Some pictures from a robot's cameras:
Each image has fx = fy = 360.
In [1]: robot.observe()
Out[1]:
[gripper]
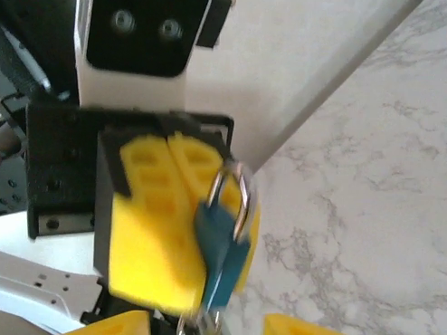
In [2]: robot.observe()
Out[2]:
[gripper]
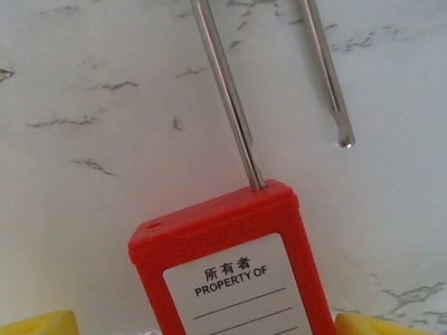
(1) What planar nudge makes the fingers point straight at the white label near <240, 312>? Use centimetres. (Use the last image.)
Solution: right: 0.8 and up: 1.4
